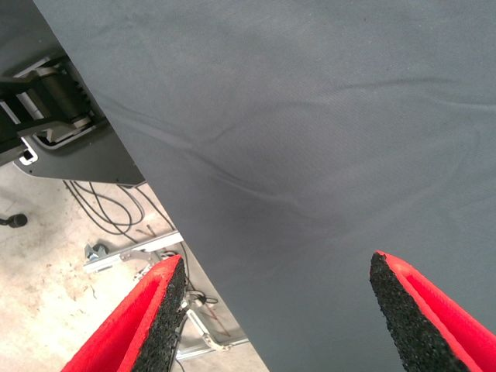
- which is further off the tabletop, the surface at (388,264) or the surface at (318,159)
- the surface at (388,264)
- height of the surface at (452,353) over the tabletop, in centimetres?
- approx. 23 cm
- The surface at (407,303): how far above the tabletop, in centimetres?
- approx. 21 cm
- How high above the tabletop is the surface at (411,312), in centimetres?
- approx. 21 cm
